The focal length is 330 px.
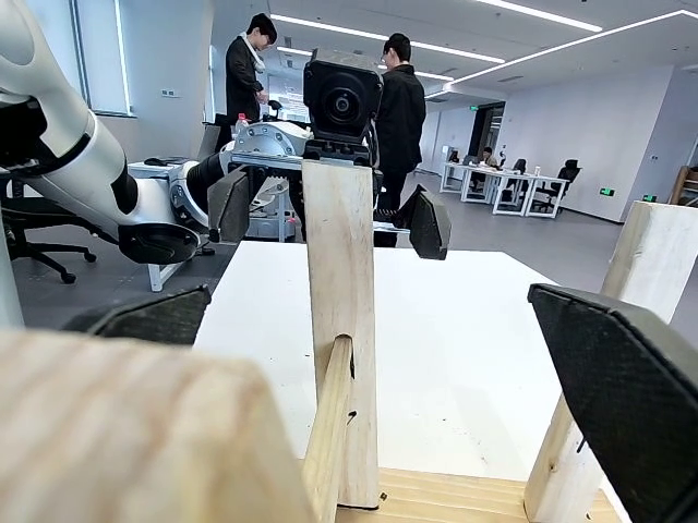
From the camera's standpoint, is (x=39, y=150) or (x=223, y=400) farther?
(x=39, y=150)

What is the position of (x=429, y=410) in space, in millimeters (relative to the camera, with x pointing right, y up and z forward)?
(67, -137, 340)

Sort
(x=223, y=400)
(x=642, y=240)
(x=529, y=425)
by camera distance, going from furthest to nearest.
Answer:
(x=529, y=425) → (x=642, y=240) → (x=223, y=400)

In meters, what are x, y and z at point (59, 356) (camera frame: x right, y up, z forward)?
(-0.054, -0.014, 0.059)

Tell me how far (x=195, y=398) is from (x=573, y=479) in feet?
0.798

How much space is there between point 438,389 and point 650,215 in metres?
0.270

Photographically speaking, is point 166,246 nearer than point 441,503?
No

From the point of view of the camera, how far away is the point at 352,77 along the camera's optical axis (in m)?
0.192

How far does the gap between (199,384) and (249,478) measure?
2.2 cm

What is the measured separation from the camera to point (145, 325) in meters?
0.073

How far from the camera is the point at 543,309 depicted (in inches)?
3.74

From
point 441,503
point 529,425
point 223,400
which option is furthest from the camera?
point 529,425

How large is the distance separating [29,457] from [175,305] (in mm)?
41

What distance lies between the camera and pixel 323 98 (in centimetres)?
20.0

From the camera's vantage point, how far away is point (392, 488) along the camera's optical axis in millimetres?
255

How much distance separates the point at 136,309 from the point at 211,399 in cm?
2.5

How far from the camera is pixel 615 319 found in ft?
0.218

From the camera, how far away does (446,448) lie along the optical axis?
300mm

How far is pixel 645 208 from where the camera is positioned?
161 millimetres

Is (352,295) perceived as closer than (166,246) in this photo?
Yes

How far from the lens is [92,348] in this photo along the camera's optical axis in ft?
0.201

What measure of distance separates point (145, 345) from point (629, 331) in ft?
0.318

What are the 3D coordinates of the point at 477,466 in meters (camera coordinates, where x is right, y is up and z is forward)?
(0.097, -0.162, 0.283)
